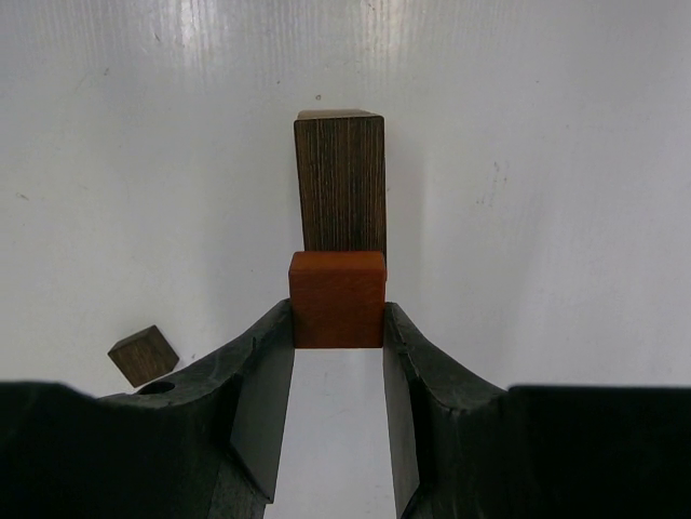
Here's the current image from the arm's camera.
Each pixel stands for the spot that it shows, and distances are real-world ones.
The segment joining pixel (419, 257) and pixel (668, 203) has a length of 0.159 m.
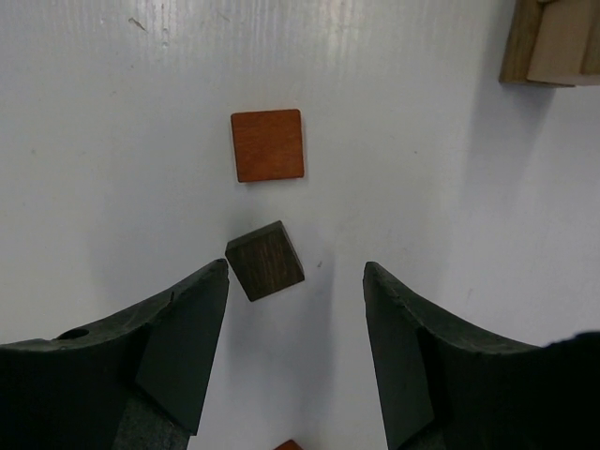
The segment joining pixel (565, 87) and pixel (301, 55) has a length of 0.130 m.
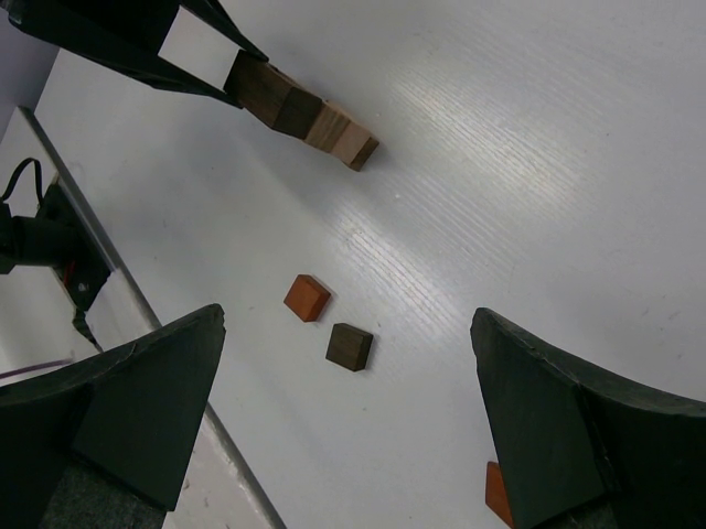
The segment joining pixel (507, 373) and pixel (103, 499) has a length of 0.094 m.
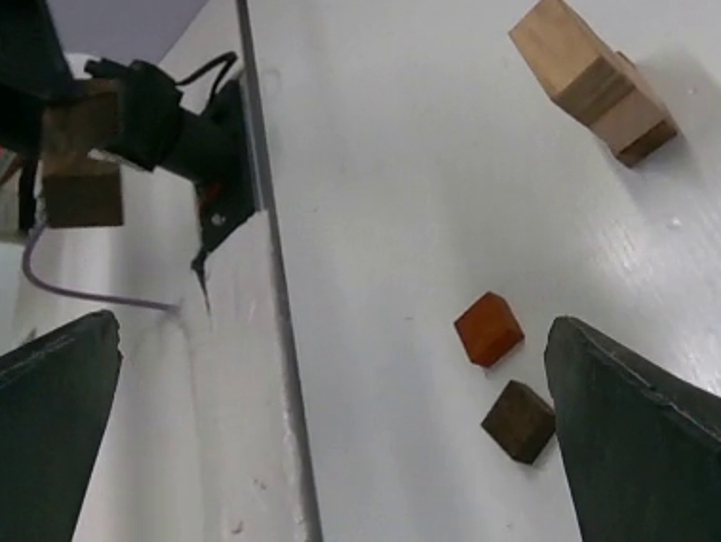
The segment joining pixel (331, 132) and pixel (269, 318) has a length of 0.161 m.
